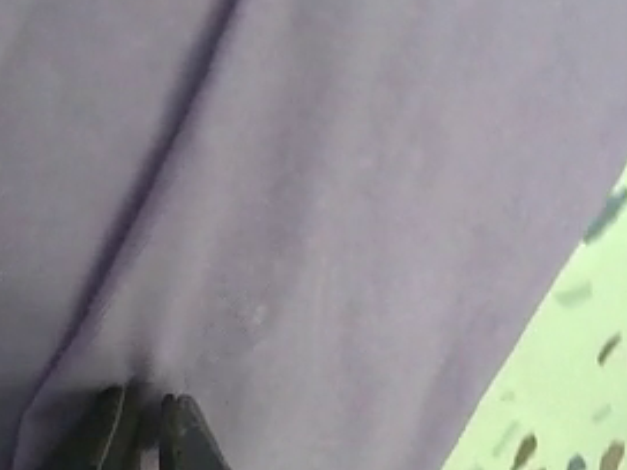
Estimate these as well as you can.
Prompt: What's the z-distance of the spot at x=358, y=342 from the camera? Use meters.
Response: ~0.183 meters

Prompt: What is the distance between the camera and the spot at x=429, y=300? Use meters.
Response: ~0.194 meters

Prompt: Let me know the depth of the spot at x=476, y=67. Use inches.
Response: ~7.0 inches

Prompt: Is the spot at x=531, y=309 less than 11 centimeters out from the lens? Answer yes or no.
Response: no

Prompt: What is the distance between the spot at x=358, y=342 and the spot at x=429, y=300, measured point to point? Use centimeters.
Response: ~2.1 centimeters

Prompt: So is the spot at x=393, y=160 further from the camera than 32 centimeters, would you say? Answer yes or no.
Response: no

